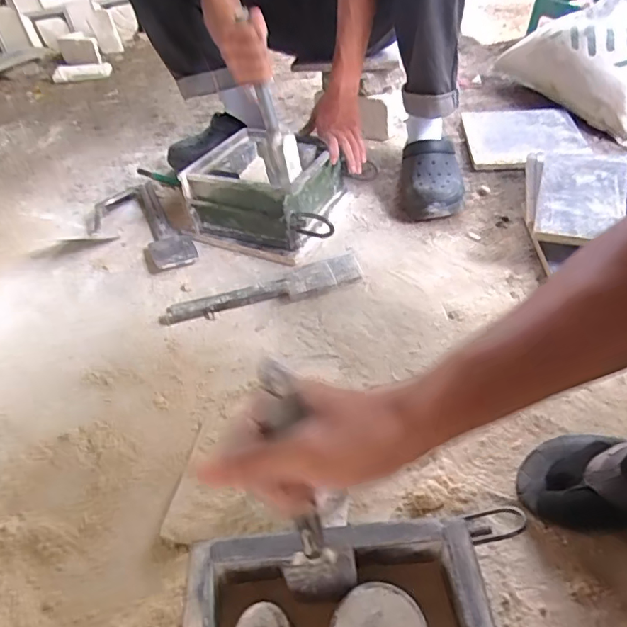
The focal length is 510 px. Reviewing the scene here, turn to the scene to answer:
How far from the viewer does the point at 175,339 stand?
2.662ft

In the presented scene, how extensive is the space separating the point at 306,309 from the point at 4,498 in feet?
1.525

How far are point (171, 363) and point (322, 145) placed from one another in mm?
501

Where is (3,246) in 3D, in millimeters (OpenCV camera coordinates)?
(-601, -132, 1014)

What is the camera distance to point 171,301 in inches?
34.16

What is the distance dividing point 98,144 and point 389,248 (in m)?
0.856

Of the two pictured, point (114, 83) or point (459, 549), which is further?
point (114, 83)

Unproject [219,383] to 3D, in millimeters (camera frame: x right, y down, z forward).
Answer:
(-133, 98, 736)

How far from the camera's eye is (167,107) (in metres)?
1.451

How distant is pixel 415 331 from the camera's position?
0.768 metres

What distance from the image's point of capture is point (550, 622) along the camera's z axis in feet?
1.628

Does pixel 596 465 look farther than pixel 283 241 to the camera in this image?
No

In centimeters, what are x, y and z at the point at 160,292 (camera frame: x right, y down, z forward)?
(-26.0, -3.8, 88.3)

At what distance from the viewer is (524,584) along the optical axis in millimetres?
521

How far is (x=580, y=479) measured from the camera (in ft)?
1.773

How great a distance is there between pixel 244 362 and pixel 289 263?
23.2 centimetres

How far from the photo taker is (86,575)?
57.7cm

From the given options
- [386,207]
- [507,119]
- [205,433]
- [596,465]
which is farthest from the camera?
[507,119]

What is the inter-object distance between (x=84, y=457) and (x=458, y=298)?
0.576 m

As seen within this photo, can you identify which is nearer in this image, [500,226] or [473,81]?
[500,226]

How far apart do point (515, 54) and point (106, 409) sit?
1.228 m

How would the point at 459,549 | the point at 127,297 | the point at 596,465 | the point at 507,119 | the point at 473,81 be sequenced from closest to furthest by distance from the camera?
1. the point at 459,549
2. the point at 596,465
3. the point at 127,297
4. the point at 507,119
5. the point at 473,81

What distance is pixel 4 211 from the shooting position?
111.9cm
